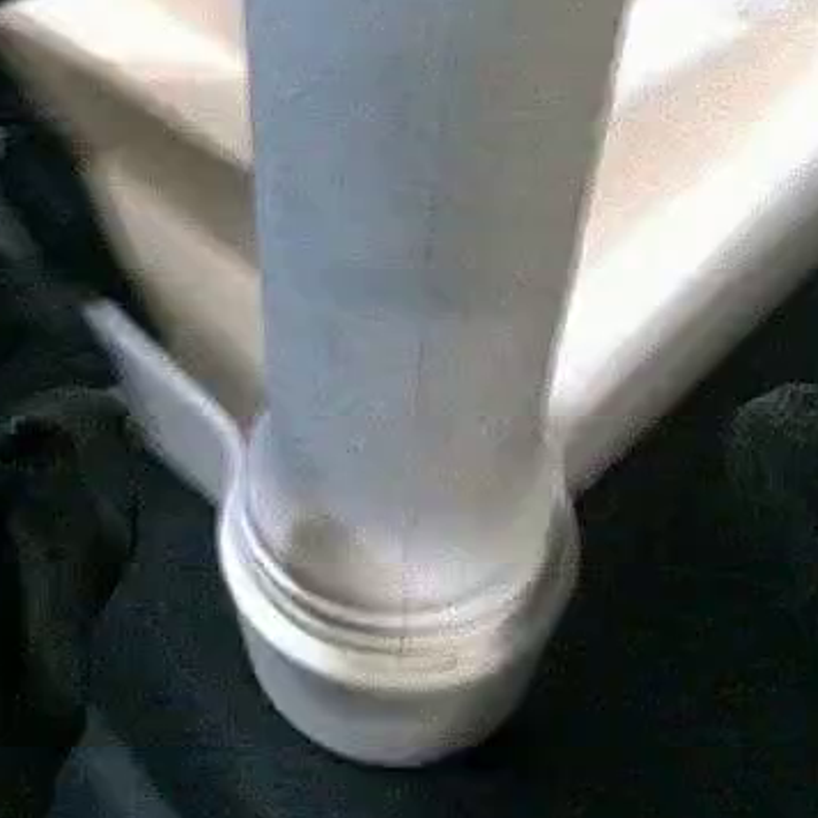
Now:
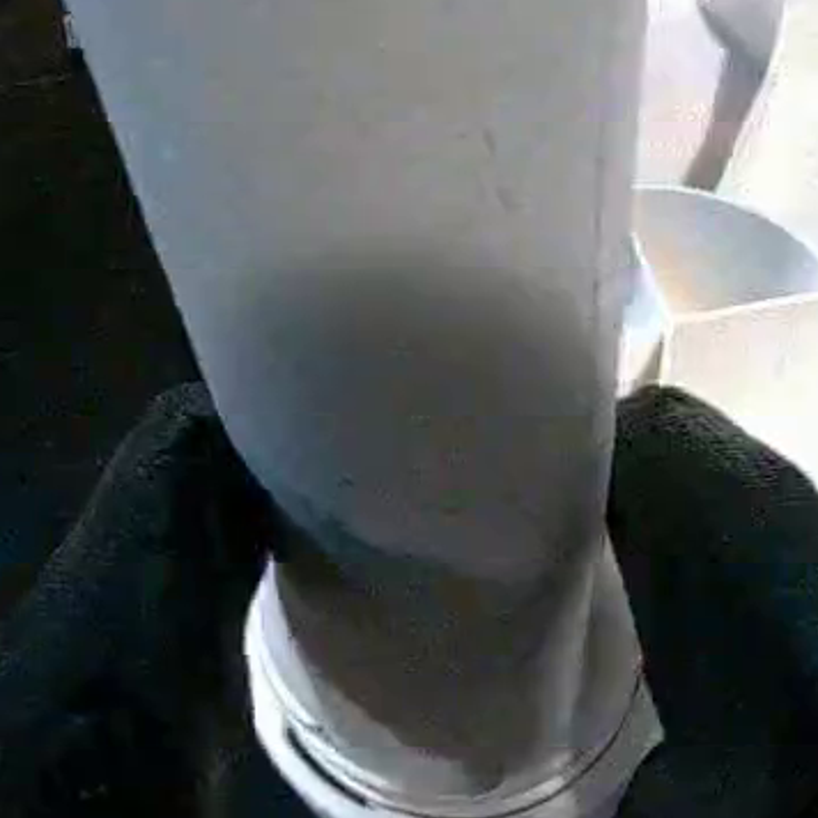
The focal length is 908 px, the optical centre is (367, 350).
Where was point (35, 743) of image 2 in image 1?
on the gripper
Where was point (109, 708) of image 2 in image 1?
on the gripper
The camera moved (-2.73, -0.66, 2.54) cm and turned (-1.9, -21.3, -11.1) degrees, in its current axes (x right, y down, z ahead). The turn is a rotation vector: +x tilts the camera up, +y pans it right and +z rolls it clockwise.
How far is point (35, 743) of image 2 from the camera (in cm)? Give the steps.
Match in image 1: it moves with the camera, so can't triangulate
Depth by eye ≈ 6.4 cm
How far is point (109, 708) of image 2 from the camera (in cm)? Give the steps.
Match in image 1: it moves with the camera, so can't triangulate
Depth by eye ≈ 6.7 cm
